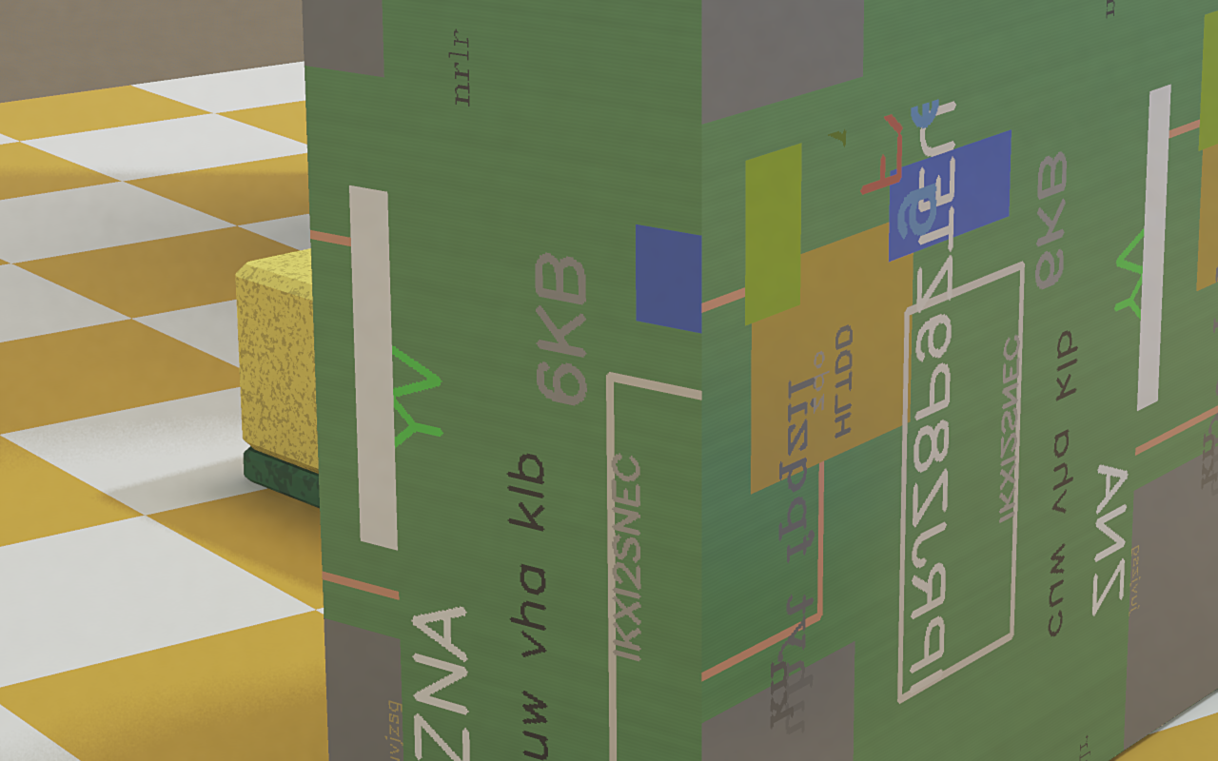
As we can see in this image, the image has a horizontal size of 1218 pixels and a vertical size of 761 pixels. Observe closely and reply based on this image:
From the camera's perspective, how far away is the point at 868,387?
1.307 ft

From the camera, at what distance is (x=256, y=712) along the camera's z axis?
0.49 metres

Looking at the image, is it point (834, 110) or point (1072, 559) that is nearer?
point (834, 110)

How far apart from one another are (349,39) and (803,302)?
0.06 m

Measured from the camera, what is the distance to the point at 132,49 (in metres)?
4.68

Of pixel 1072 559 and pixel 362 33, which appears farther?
pixel 1072 559

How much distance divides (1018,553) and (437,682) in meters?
0.08

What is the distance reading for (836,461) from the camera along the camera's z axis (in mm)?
395

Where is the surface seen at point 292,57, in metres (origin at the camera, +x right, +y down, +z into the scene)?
(-0.447, -0.456, 4.613)

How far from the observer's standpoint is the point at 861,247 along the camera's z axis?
392 mm

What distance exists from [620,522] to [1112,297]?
0.10 m

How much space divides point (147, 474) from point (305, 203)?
21.3 centimetres

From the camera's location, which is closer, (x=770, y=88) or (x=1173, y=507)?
(x=770, y=88)

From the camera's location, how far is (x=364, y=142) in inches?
15.42

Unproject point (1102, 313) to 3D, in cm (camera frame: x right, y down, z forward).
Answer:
(6.7, -0.9, 44.4)

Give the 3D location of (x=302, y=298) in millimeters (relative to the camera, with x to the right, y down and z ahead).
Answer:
(-54, -14, 571)

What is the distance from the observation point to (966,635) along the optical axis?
1.407ft

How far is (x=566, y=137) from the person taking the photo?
1.223ft

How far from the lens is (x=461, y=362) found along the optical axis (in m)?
0.39

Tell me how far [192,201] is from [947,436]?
1.383 feet

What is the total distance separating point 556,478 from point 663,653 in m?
0.02
